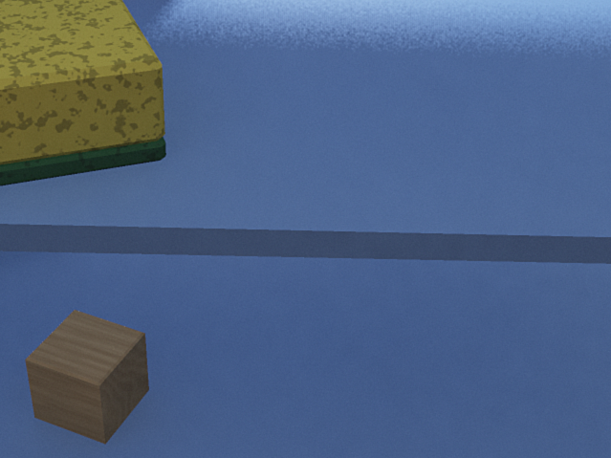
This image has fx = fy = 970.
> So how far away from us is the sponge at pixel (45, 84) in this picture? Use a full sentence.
Relative to the camera, the sponge at pixel (45, 84) sits at a depth of 25.2 centimeters.
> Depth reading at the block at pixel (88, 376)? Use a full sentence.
From where the picture was taken, the block at pixel (88, 376) is about 35.3 centimeters away.
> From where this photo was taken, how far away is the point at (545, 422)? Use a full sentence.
The point at (545, 422) sits 38.8 centimeters from the camera.
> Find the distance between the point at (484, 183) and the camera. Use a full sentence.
The range from the camera to the point at (484, 183) is 27.7 centimeters.
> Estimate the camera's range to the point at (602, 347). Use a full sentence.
The distance from the camera to the point at (602, 347) is 42.6 centimeters.
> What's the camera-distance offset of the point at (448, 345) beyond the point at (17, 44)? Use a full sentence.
The depth of the point at (448, 345) minus the depth of the point at (17, 44) comes out to 15.7 centimeters.
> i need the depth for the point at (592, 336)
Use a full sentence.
The estimated depth of the point at (592, 336) from the camera is 43.2 centimeters.
